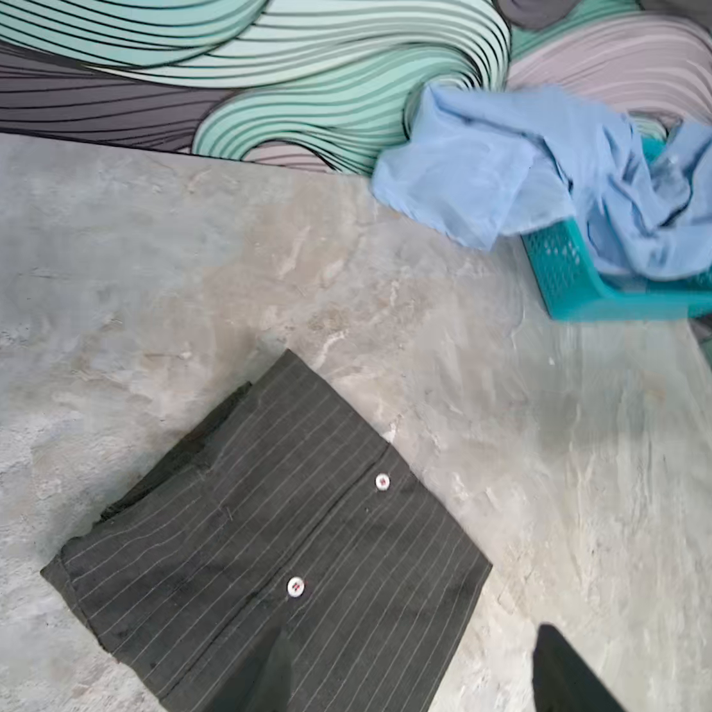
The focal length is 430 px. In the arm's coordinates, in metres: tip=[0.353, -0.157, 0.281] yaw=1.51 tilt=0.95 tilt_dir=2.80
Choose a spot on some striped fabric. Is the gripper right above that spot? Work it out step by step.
Striped fabric: at (272, 508)
Where the gripper would land: (273, 618)
Error right in the image ≈ -0.011 m
Error up in the image ≈ 0.073 m
Image right, in the arm's axes = (cos(yaw), sin(yaw)) = (cos(1.51), sin(1.51)) = (0.061, 0.998)
Image up, in the arm's axes = (-sin(yaw), cos(yaw)) = (-0.998, 0.061)
Move = error right × image right + error up × image up = -0.011 × (0.061, 0.998) + 0.073 × (-0.998, 0.061) = (-0.074, -0.007) m
New position = tip + move = (0.353, -0.157) + (-0.074, -0.007) = (0.279, -0.164) m
Length of the move = √((-0.074)² + (-0.007)²) = 0.074 m
Lined up (within 0.02 m)? 0.074 ≥ 0.02, so no
